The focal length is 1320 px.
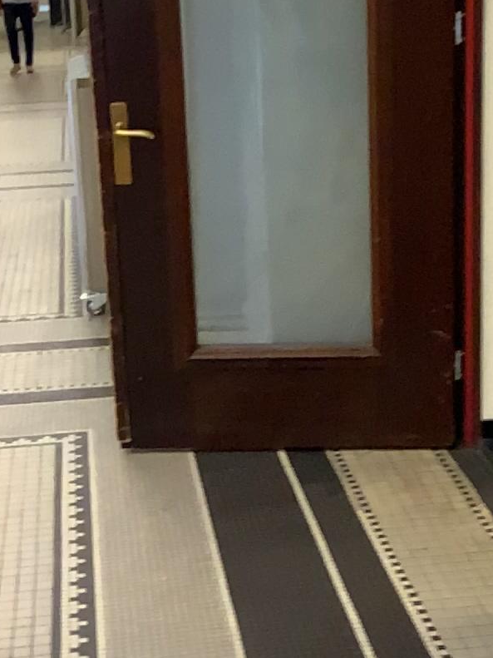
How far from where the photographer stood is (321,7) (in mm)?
3872

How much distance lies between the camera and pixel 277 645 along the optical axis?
2960mm

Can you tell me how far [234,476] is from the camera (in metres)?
3.88

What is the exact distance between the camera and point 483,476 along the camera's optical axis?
12.8 ft

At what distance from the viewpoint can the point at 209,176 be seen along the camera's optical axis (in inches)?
160

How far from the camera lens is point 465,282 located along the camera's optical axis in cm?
390

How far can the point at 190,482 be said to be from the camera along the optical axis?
3846 millimetres

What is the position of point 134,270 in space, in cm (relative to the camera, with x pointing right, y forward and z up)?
(-33, 387, 17)

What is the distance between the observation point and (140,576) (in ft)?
10.8

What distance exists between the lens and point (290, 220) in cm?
411

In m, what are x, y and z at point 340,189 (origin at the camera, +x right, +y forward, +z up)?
(0.29, 4.04, 0.43)
